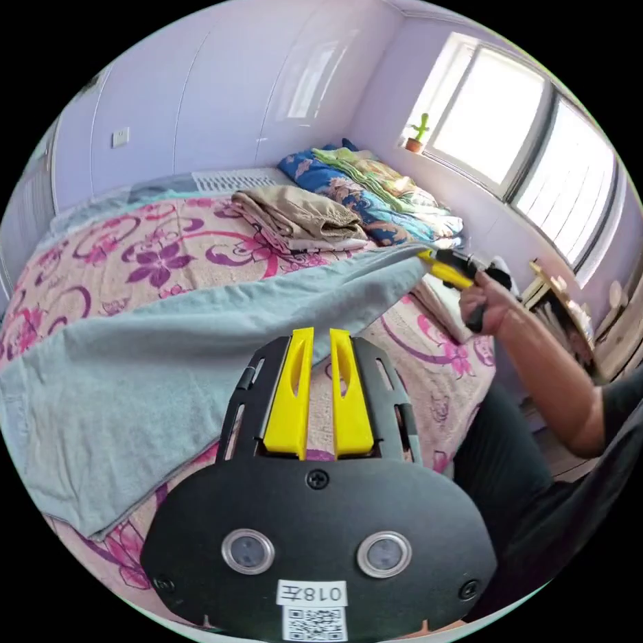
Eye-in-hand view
Operator: Let me know the depth of pixel (379, 165).
A) 162.1 centimeters B) 463.5 centimeters C) 274.1 centimeters D) 95.8 centimeters
Robot: D
Operator: How far into the scene is pixel (178, 444), counting from the camera?
A) 9.9 centimeters B) 15.2 centimeters
Robot: B
Operator: Please report the distance between the lens and pixel (418, 376).
A) 16.1 centimeters B) 7.8 centimeters C) 33.2 centimeters
Robot: C
Operator: which of pixel (161, 243) and pixel (336, 252) does the camera see from farther away
A) pixel (336, 252) B) pixel (161, 243)
Robot: A
Operator: How much greater is the camera distance to pixel (294, 204) than to pixel (189, 429)?
A) 31.6 centimeters B) 62.4 centimeters
Robot: A
Operator: Using depth, how far is pixel (418, 376) from pixel (189, 429)?
A) 37.7 centimeters B) 26.8 centimeters C) 74.6 centimeters D) 53.0 centimeters
Robot: A
Operator: How far off is pixel (161, 243) from pixel (294, 204)?
A) 55.6 centimeters B) 36.9 centimeters
Robot: B
